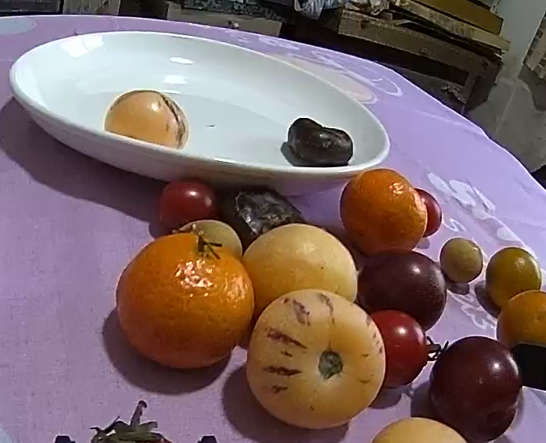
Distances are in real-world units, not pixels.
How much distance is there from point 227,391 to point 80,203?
0.123m

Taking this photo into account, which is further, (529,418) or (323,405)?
(529,418)

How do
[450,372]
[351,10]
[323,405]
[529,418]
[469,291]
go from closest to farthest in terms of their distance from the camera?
[323,405]
[450,372]
[529,418]
[469,291]
[351,10]

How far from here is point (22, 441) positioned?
11.7 cm

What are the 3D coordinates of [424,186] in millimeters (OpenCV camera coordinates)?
(126, -33, 387)

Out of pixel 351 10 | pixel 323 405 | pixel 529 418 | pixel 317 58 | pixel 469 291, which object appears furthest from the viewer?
pixel 351 10

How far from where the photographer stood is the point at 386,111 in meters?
0.553

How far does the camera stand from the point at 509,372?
16.1cm

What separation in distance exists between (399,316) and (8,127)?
25.7 centimetres

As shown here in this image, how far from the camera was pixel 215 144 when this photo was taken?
30.1 centimetres

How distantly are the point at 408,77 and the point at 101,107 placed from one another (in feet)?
4.797

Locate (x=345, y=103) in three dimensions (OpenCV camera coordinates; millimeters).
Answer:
(63, -98, 388)

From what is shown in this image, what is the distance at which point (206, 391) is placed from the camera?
6.16 inches

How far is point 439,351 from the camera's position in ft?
0.618

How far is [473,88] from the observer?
1.774 metres

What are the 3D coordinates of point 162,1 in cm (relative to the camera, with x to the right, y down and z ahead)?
(-28.0, -66.9, 131.6)

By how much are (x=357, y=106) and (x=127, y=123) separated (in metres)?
0.204

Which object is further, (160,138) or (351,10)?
(351,10)

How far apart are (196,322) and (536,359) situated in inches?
5.54

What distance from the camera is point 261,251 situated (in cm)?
17.8

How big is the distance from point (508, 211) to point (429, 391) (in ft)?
0.981

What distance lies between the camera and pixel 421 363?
17.6cm

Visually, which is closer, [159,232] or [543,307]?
[543,307]
